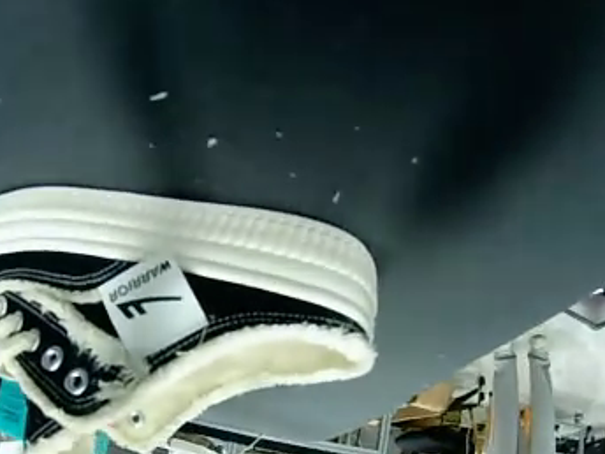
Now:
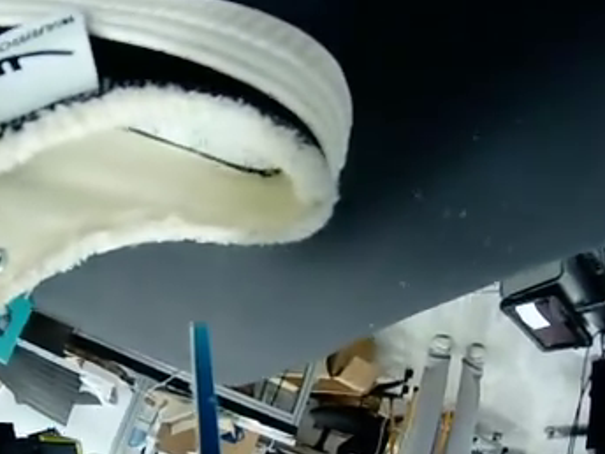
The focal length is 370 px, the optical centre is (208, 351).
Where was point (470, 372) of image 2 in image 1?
[537, 364]
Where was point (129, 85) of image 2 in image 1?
[231, 326]
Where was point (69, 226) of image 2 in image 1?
[188, 389]
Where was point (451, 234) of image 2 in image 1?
[467, 320]
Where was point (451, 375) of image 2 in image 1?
[520, 372]
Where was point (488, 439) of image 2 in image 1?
[569, 422]
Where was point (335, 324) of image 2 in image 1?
[396, 388]
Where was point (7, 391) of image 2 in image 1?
out of view
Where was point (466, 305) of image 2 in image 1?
hidden
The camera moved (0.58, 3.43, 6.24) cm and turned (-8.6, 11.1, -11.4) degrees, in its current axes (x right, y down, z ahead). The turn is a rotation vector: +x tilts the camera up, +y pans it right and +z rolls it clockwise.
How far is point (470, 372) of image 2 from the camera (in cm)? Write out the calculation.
In image 1: (537, 364)
Lens distortion: too large to triangulate
Depth ≈ 145.6 cm
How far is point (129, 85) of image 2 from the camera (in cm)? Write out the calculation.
In image 1: (231, 326)
Lens distortion: too large to triangulate
Depth ≈ 7.5 cm
